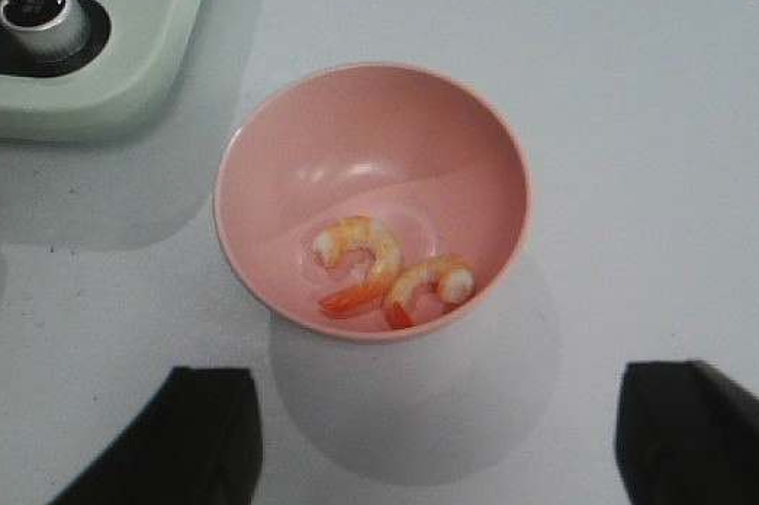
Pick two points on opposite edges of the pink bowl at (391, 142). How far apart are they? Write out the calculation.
Real size ≈ 13.3 cm
Edges: (215, 202), (528, 202)
Size in pixels = 528 - 215 = 313 px
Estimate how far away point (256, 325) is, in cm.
33.8
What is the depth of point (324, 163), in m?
0.352
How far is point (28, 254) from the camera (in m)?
0.350
